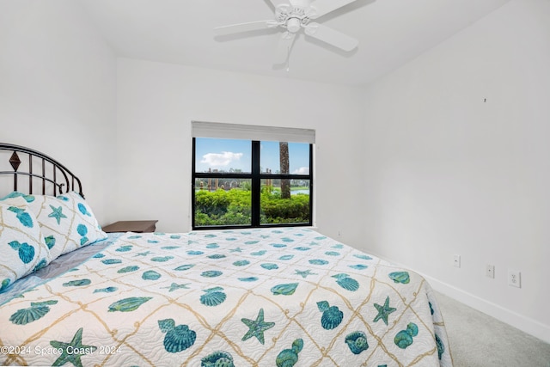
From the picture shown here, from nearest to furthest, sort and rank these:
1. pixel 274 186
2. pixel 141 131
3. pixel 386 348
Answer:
pixel 386 348 → pixel 141 131 → pixel 274 186

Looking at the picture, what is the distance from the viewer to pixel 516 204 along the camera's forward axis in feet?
6.64

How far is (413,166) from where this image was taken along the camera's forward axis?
3029 mm

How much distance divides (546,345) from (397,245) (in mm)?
1571

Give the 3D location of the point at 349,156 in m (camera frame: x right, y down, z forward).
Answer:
(1.12, -0.40, 3.84)

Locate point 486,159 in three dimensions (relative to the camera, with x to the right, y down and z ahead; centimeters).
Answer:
(187, -21, 225)

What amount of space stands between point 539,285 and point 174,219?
136 inches

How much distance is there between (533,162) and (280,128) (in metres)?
2.56

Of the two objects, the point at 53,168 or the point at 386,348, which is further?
the point at 53,168

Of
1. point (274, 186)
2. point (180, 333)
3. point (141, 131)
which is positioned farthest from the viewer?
point (274, 186)

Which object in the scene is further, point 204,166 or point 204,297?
point 204,166

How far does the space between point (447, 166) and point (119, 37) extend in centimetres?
360

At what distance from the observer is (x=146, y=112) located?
308 centimetres

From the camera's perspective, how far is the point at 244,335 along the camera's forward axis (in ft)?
2.96

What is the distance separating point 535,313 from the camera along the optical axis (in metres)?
1.88

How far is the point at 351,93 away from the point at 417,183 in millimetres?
1705

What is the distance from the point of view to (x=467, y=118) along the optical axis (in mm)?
2410

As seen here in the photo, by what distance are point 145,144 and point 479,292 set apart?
3.76 m

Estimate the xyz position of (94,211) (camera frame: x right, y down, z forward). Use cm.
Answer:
(-175, 27, 247)

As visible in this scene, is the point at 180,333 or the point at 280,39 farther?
the point at 280,39

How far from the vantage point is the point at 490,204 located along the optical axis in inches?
87.1

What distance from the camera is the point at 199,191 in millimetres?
3418

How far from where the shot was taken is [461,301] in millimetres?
2418
